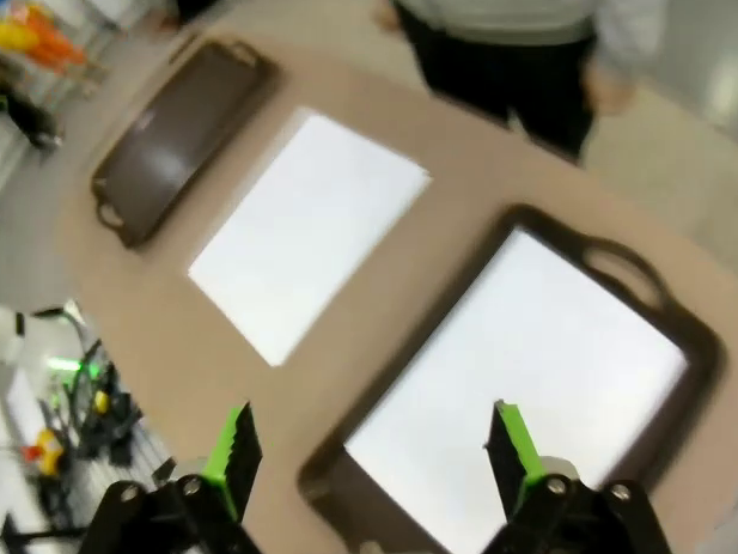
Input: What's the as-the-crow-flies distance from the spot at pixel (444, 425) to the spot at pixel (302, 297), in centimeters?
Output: 22.3 cm.
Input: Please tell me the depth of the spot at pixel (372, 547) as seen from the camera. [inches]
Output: 14.9 in.
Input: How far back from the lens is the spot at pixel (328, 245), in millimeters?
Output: 522 mm.
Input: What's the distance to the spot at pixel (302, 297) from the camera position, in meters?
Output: 0.511 m.
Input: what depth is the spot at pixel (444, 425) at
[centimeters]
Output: 40.6 cm.
